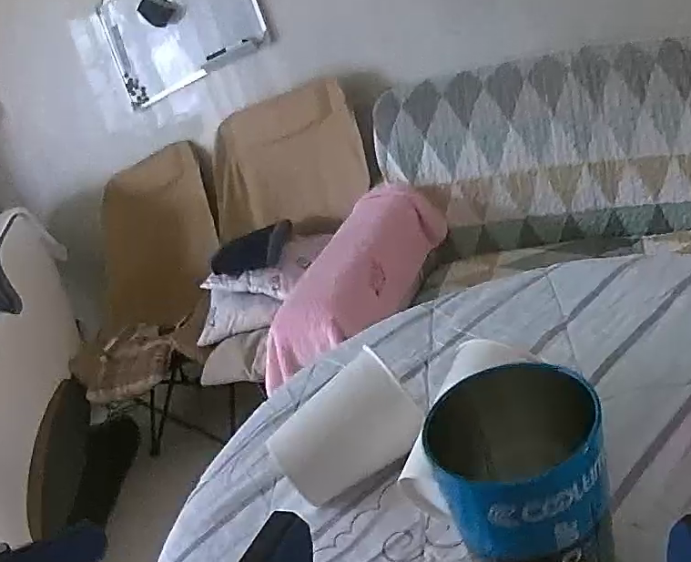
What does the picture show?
A tilted view of a room with two white cups and an open blue container on a cloth-covered table, with brown-covered chairs and a patterned sofa behind.
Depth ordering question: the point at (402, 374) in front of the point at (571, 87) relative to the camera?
Yes
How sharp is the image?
Slightly soft and grainy
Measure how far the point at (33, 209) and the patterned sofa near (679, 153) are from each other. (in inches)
96
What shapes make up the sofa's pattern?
The pattern is made of diamonds and triangles.
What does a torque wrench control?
How tightly a fastener is turned
